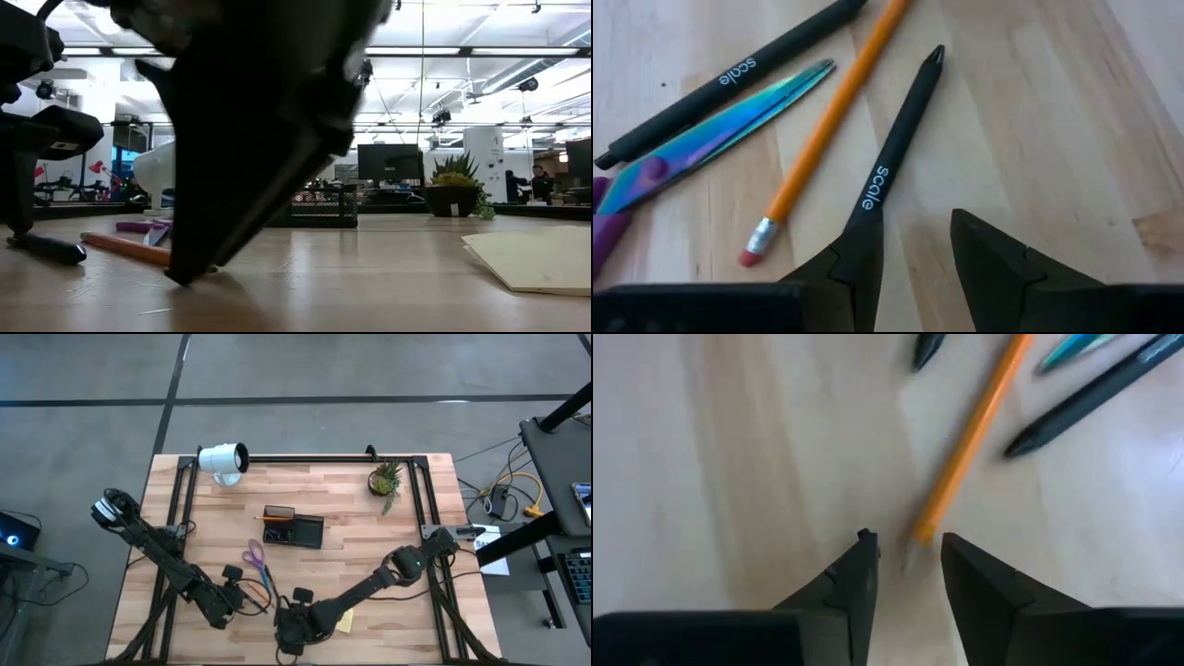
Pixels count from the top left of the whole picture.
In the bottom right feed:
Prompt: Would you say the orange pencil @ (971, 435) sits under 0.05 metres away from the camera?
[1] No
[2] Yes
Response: [1] No

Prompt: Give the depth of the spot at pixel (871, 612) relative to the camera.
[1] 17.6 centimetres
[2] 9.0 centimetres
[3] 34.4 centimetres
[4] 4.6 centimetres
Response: [2] 9.0 centimetres

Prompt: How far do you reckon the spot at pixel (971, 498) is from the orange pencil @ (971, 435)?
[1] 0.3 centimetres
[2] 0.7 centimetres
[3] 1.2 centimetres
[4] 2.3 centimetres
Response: [4] 2.3 centimetres

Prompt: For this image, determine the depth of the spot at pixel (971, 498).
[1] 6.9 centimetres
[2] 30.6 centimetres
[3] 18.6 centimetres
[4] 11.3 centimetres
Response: [4] 11.3 centimetres

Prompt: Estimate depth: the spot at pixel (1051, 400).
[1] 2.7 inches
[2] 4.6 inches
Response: [2] 4.6 inches

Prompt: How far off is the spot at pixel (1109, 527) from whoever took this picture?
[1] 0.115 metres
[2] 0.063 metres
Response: [1] 0.115 metres

